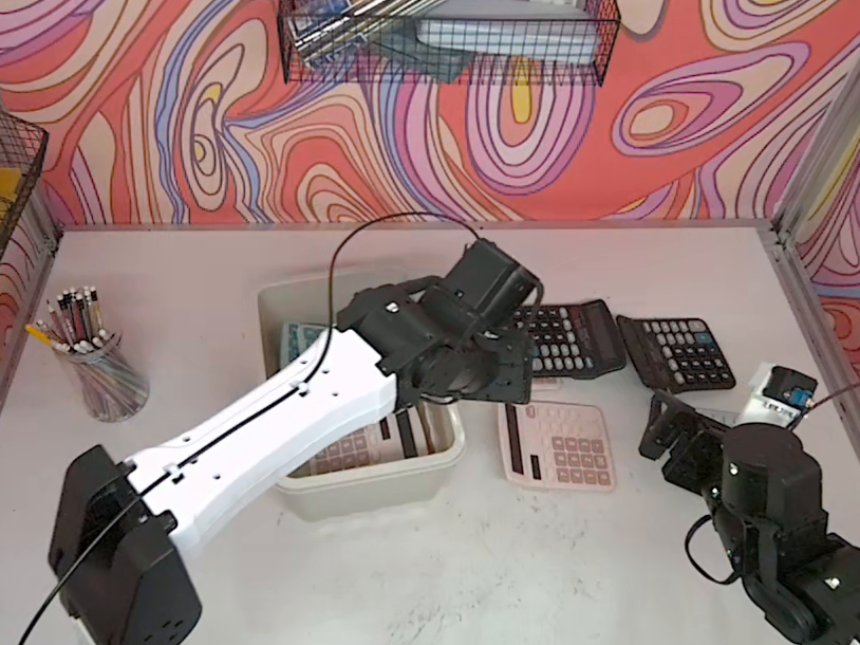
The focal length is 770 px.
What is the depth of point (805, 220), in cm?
123.2
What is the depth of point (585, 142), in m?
1.157
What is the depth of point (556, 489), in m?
0.934
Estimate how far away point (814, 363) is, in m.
1.069
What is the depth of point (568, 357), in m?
1.032
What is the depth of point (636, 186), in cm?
121.5
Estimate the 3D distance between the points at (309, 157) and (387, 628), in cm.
66.8
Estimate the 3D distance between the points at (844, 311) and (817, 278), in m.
0.096
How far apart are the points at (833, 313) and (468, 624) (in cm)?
74.2
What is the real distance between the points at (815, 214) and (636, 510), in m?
0.604
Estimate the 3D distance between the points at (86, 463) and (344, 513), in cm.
49.6
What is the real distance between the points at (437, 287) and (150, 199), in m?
0.755
